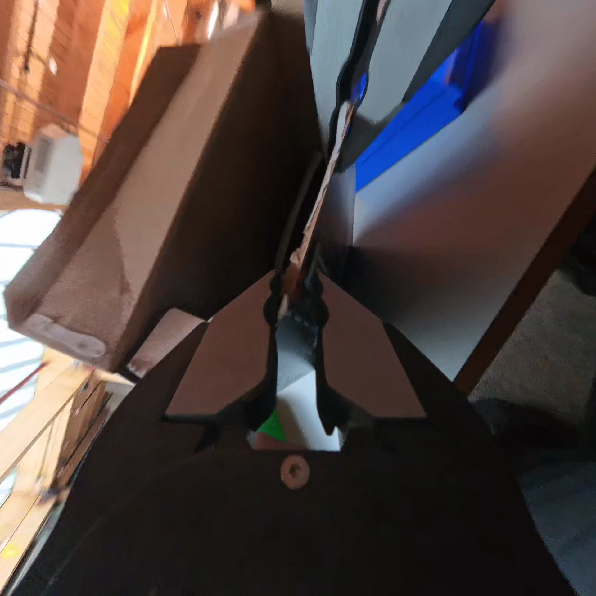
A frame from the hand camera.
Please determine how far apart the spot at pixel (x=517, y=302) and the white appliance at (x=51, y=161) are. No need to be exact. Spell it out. One hundred forty-one inches
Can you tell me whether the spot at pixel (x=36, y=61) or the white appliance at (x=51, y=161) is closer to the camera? The white appliance at (x=51, y=161)
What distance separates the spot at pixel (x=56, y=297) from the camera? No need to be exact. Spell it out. Five inches
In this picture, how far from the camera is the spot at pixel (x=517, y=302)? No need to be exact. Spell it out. Nine inches
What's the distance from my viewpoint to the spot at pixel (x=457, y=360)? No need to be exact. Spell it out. Ten inches
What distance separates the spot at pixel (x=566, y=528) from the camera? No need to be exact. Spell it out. Nine inches
